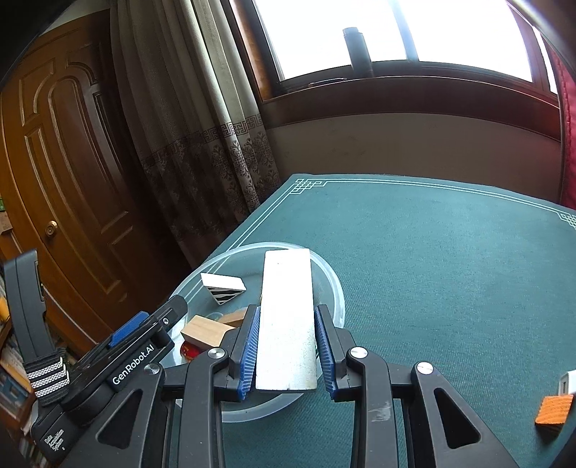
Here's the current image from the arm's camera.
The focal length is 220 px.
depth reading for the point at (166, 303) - 15.4 cm.
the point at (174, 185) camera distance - 81.9 cm.
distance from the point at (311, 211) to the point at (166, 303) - 30.1 cm.
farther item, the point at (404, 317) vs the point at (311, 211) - The point at (311, 211).
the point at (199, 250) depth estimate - 101.9 cm.
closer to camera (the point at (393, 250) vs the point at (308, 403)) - The point at (308, 403).
